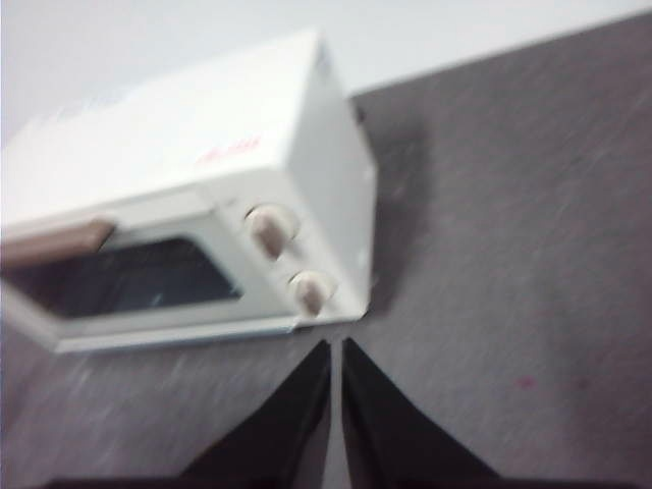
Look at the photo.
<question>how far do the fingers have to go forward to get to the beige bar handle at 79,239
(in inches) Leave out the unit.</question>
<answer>7.7</answer>
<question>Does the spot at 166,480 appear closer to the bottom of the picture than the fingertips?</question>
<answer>yes</answer>
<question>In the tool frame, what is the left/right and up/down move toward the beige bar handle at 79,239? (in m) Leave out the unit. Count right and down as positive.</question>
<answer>[-0.177, 0.042]</answer>
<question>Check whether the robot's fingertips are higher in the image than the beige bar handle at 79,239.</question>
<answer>no</answer>
